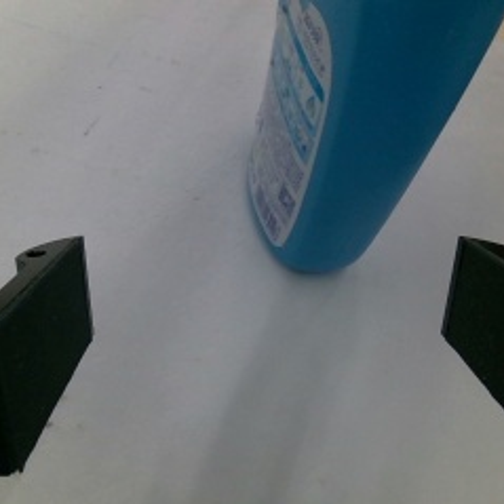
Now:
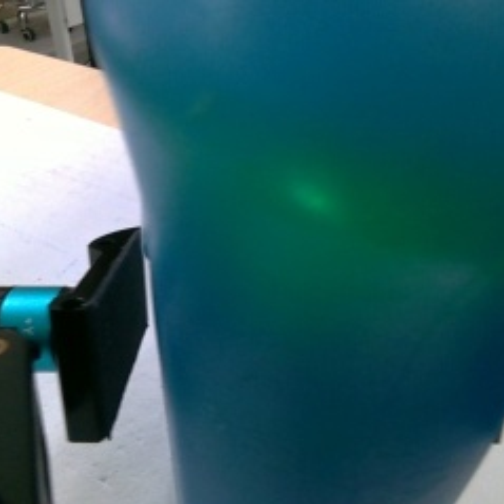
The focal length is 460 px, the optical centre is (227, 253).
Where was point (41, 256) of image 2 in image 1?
[86, 53]
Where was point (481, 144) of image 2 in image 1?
out of view
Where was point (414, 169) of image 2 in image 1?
out of view
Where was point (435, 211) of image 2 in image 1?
out of view
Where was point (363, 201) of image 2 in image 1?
out of view
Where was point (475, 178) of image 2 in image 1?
out of view
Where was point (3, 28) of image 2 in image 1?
out of view
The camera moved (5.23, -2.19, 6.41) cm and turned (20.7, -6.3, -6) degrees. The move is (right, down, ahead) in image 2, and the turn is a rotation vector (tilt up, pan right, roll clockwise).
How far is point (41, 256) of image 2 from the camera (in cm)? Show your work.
Same point in image 1: (86, 53)
Lens distortion: small
Corrected for the turn = (86, 53) rotated by (-20.7, 6.3, 6) degrees = (161, 223)
Parallax in x = 161 - 41 = 120 px
Pixels from centre = 161 - 227 = -66 px
Depth = (focal length · move right - pixels from centre · move ahead) / parallax = (460 · 5.23 - (-66) · 6.41) / 120 = (2405.8 - (-423.06)) / 120 = 2828.86 / 120 = 23.6 cm
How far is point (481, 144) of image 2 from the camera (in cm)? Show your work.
Same point in image 1: out of view, so can't triangulate
Depth by eye ≈ 5.1 cm
